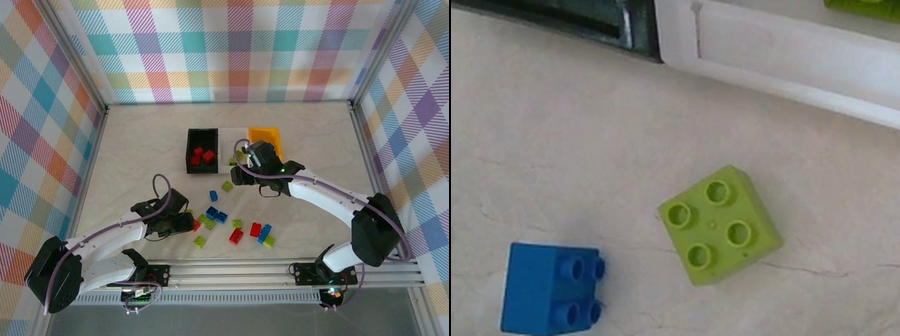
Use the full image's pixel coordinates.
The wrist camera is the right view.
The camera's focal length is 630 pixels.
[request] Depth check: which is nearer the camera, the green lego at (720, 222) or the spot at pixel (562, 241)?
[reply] the green lego at (720, 222)
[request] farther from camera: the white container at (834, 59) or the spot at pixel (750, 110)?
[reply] the spot at pixel (750, 110)
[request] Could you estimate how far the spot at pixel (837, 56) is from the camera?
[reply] roughly 18.5 centimeters
